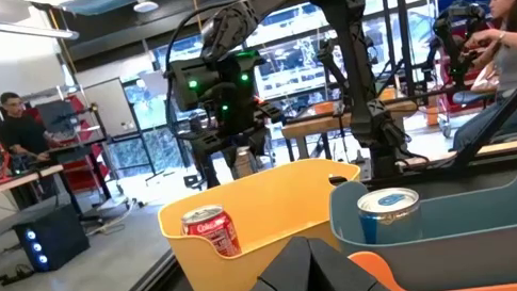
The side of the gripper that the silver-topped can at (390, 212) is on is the right.
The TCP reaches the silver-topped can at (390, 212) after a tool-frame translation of 84 mm to the right, 57 mm down and 169 mm forward.
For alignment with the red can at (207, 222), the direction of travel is left.
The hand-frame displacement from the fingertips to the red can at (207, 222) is 95 mm to the left, 119 mm down and 283 mm forward.
